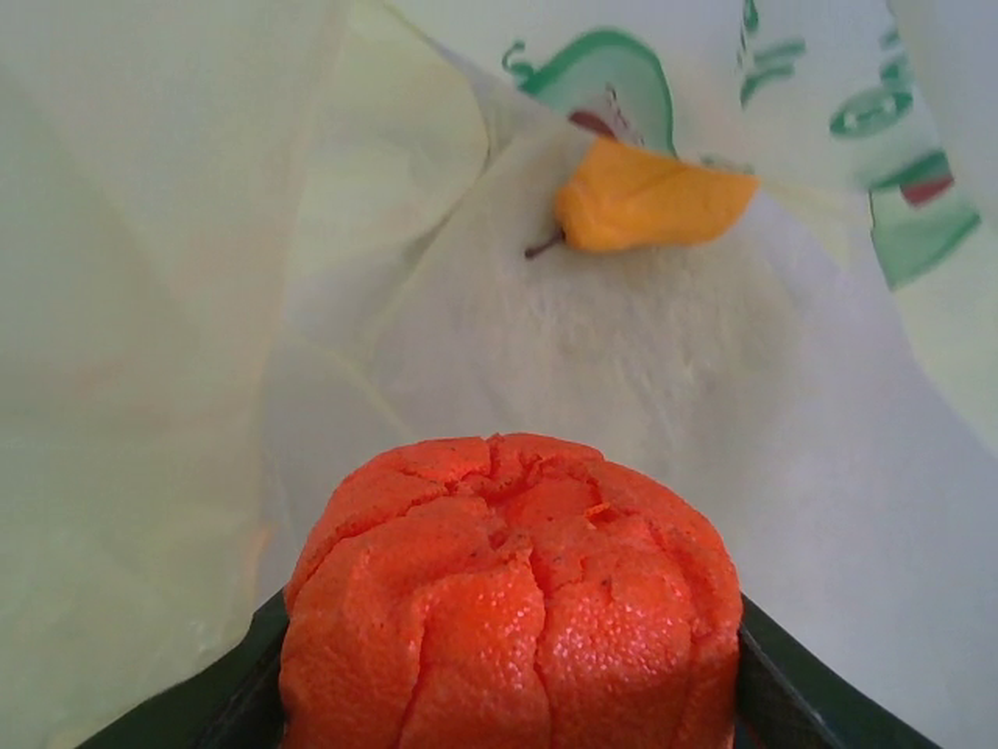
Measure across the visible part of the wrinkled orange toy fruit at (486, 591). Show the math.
Actual span ≈ 5.6 cm
Edges: (286, 591), (738, 591)
Span in pixels = 738 − 286 = 452 px
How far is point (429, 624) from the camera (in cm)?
6.5
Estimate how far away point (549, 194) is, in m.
0.270
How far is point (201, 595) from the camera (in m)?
0.162
